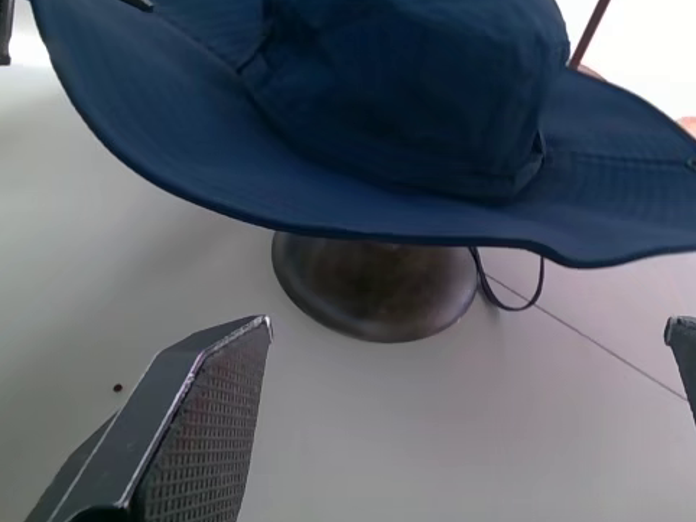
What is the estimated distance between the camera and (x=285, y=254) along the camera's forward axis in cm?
38.5

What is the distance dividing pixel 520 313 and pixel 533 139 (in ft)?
0.518

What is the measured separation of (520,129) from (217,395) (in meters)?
0.213

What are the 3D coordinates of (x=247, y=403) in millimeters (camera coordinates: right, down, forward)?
(-16, 23, 92)

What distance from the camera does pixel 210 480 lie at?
2.92 inches

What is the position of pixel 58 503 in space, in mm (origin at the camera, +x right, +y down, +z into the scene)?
(-29, 25, 58)

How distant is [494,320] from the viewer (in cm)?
38.5

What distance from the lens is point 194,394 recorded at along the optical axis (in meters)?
0.071

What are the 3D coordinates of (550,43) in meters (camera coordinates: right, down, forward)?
(0.089, -0.095, 0.247)

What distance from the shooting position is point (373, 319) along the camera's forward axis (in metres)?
0.362

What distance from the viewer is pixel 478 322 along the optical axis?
1.254 ft

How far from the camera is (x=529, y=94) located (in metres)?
0.245

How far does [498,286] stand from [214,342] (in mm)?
349

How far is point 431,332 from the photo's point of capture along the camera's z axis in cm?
36.9

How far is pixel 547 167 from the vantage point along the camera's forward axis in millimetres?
287
